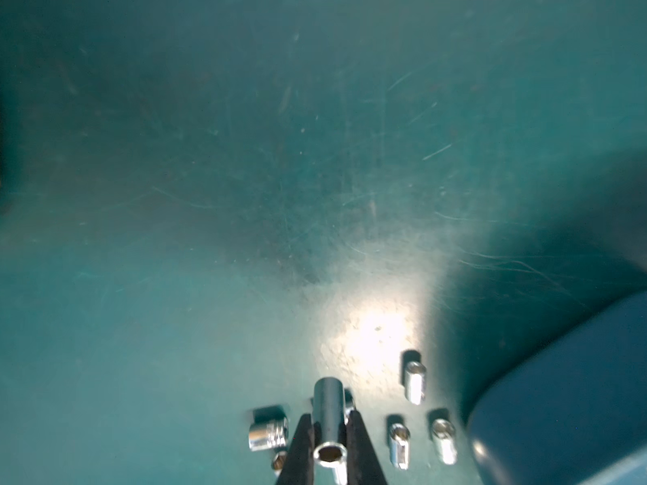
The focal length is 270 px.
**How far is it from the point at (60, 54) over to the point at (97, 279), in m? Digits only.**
0.094

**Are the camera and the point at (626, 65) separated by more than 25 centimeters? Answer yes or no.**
No

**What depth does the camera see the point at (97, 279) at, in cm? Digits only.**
14.3

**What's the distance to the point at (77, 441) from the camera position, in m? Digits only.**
0.177

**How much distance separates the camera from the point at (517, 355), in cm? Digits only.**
15.1

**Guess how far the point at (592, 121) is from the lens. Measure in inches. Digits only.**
4.6

